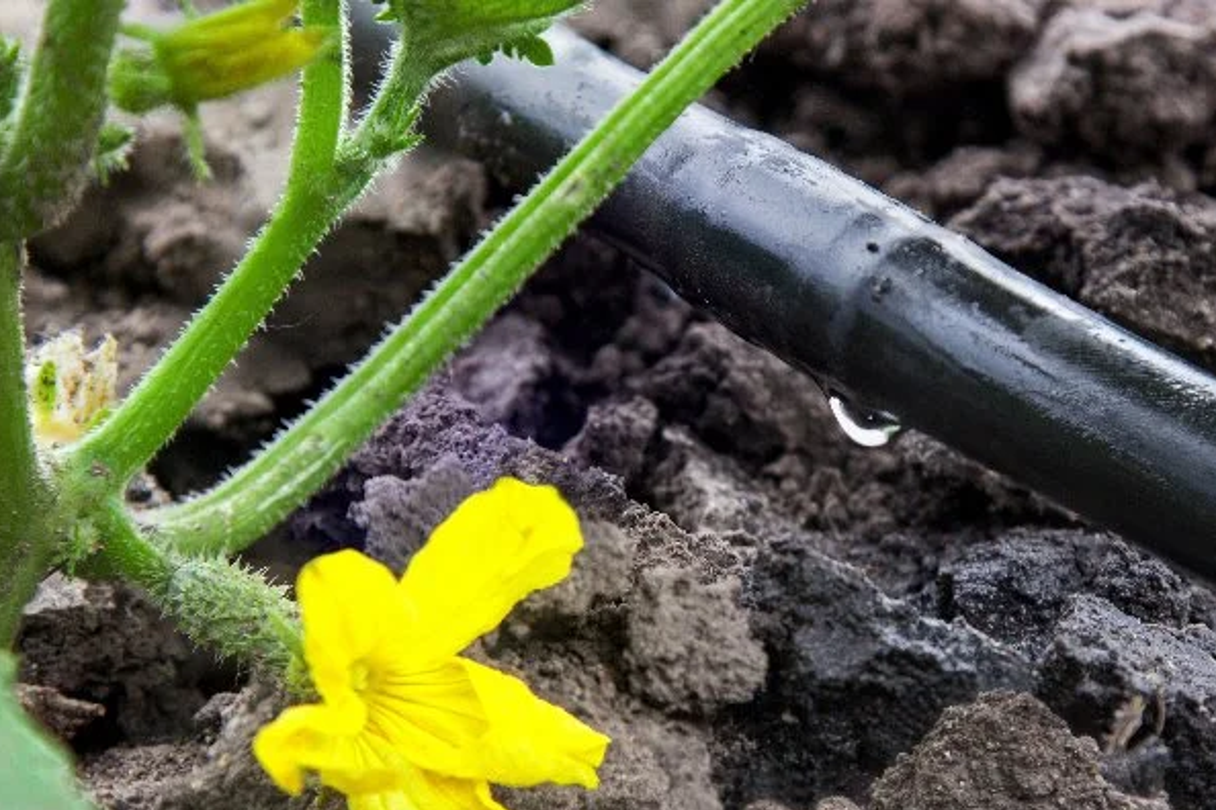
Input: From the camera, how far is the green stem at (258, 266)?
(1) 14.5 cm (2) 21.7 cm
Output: (2)
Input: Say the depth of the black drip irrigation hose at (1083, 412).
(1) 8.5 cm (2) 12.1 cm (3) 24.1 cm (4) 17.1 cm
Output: (3)
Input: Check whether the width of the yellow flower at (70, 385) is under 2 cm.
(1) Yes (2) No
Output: (1)
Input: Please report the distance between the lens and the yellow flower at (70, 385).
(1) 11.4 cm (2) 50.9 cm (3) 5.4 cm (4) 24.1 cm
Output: (4)
